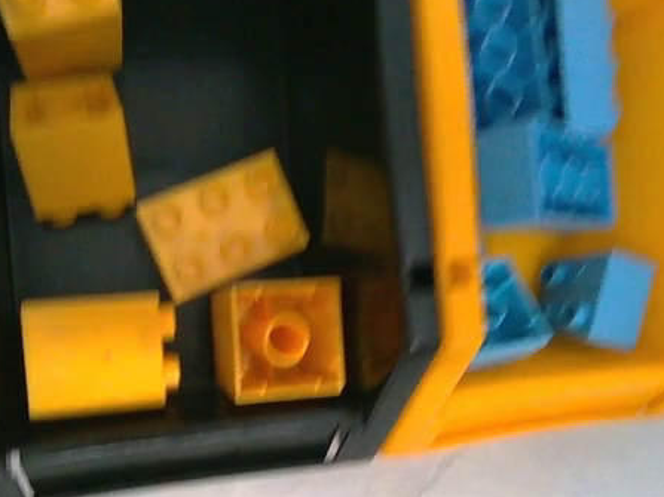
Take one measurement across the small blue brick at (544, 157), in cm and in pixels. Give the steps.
True size ≈ 3.6 cm
Edge pixels: (542, 117), (549, 227)
Apparent size = √((549 - 542)² + (227 - 117)²) = 110 px
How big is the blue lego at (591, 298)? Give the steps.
True size ≈ 3.2 cm
Edge pixels: (582, 338), (603, 252)
Apparent size = √((603 - 582)² + (338 - 252)²) = 89 px
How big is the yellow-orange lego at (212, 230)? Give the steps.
True size ≈ 4.9 cm
Edge pixels: (154, 254), (293, 197)
Apparent size = √((293 - 154)² + (254 - 197)²) = 150 px
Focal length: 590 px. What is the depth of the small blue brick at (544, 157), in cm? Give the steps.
Distance from the camera = focal length · true size / apparent size = 590 · 3.6 / 110 = 19.3 cm
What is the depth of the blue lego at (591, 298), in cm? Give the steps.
Distance from the camera = focal length · true size / apparent size = 590 · 3.2 / 89 = 21.2 cm
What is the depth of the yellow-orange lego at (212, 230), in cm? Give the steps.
Distance from the camera = focal length · true size / apparent size = 590 · 4.9 / 150 = 19.3 cm
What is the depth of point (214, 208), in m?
0.18
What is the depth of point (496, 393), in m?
0.18
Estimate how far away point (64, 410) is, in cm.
16.3
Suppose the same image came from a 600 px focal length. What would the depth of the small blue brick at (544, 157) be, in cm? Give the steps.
Distance from the camera = focal length · true size / apparent size = 600 · 3.6 / 110 = 19.6 cm
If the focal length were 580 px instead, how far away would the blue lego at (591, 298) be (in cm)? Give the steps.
Distance from the camera = focal length · true size / apparent size = 580 · 3.2 / 89 = 20.9 cm
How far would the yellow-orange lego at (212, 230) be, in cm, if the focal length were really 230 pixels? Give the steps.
Distance from the camera = focal length · true size / apparent size = 230 · 4.9 / 150 = 7.5 cm
